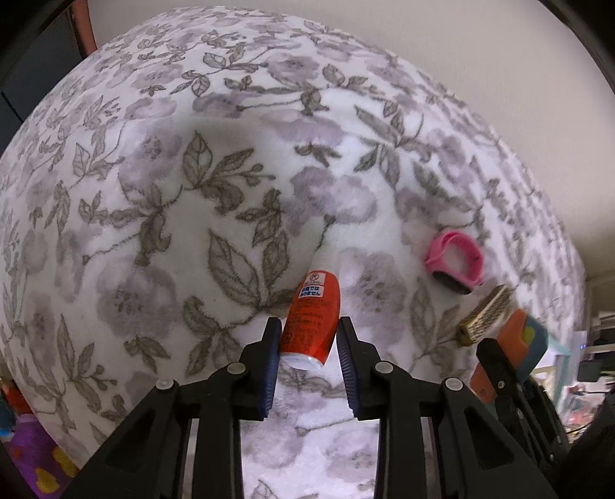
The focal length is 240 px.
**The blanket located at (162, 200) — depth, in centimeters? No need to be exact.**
14 centimeters

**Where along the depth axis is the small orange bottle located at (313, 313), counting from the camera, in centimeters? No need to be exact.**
11 centimeters

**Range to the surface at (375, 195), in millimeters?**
175 millimeters

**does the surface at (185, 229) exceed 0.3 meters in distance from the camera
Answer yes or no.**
No

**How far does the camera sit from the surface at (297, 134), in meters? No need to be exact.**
0.17 meters

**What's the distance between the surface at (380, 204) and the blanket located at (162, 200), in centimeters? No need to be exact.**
17 centimeters

